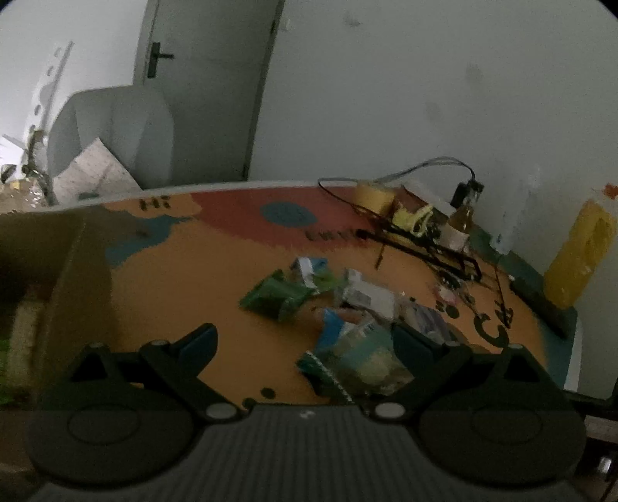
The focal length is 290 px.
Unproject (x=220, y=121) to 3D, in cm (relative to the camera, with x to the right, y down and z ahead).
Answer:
(-58.0, -93.2, 173.9)

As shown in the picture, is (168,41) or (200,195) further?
(168,41)

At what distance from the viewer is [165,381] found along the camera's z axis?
6.9 cm

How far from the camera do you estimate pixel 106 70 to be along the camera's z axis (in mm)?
1106

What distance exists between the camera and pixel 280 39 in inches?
57.93

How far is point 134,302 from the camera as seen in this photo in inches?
9.87

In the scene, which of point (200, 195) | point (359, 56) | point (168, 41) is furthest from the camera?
point (168, 41)

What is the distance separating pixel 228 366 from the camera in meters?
0.224

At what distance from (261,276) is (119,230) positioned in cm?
21.6

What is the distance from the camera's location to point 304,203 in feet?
1.735

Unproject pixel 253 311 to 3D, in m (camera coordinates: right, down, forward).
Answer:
(-0.053, 0.053, 0.282)

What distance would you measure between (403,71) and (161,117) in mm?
867

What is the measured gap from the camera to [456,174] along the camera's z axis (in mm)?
771

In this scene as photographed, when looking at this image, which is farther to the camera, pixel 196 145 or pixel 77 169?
pixel 196 145

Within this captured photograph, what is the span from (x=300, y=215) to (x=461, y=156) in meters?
0.597

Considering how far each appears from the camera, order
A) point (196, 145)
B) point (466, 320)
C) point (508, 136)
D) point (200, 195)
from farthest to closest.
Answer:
point (196, 145), point (508, 136), point (200, 195), point (466, 320)

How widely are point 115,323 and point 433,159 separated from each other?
93.2 centimetres

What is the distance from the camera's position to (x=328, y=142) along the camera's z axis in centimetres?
126.9

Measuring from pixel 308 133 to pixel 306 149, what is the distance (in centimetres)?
8.9

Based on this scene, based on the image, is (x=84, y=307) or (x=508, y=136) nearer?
(x=84, y=307)

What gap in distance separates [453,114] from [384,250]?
2.024 ft

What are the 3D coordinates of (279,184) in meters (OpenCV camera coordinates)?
(-0.054, -0.156, 0.587)

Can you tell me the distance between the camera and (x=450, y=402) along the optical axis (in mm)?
58
